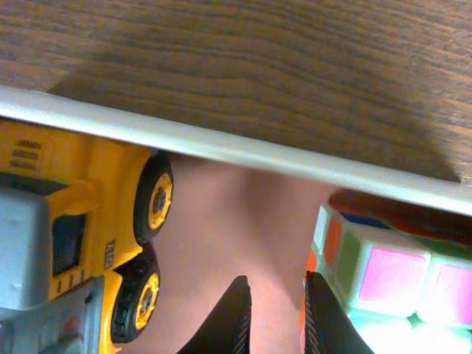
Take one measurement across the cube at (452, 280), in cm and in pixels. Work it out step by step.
True size: about 2.2 cm
Opposite edges: (445, 325), (458, 245)
Size in pixels = sqrt((458 - 445)^2 + (325 - 245)^2) = 81 px
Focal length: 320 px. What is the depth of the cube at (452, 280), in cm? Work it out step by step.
Depth = focal length * true size / size in pixels = 320 * 2.2 / 81 = 8.7 cm
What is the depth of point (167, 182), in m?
0.127
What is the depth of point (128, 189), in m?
0.104
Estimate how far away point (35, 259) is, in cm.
7.8
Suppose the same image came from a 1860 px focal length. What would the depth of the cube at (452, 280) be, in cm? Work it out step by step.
Depth = focal length * true size / size in pixels = 1860 * 2.2 / 81 = 50.5 cm
